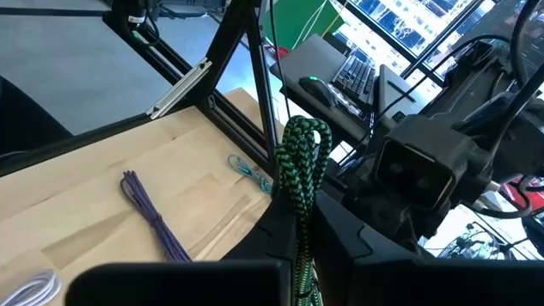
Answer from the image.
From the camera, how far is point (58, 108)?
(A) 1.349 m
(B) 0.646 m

(A)

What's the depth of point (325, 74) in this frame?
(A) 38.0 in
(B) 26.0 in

(A)

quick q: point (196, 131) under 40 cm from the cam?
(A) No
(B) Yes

(A)

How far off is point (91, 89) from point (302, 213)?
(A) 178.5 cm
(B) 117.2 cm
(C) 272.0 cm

(A)

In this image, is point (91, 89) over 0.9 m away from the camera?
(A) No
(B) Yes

(B)

